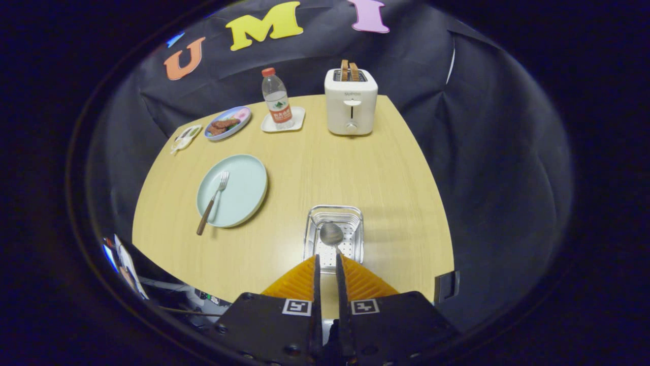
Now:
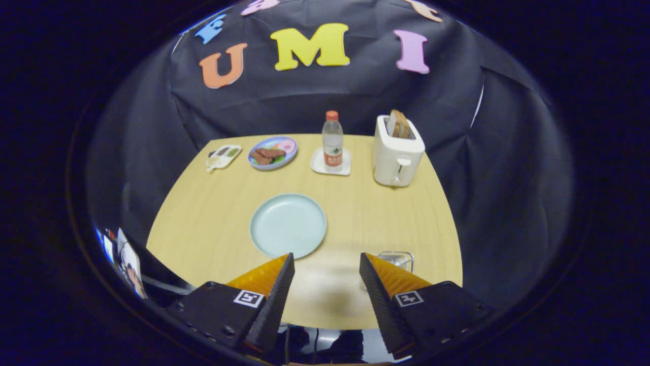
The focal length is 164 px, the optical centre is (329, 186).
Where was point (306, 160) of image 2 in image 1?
[258, 123]
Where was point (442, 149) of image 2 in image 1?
[418, 107]
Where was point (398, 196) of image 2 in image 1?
[357, 146]
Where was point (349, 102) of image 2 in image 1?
[306, 66]
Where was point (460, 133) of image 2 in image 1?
[435, 90]
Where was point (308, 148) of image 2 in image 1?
[262, 112]
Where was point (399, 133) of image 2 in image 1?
[349, 78]
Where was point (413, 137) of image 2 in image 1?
[364, 79]
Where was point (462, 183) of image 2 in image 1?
[443, 141]
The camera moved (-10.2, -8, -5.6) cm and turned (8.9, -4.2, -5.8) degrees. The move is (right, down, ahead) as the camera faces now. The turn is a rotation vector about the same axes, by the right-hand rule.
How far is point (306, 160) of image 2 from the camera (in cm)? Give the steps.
In image 1: (258, 123)
Lens distortion: too large to triangulate
Depth by eye ~ 60.7 cm
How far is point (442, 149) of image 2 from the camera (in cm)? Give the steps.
In image 1: (418, 107)
Lens distortion: too large to triangulate
Depth by eye ~ 76.7 cm
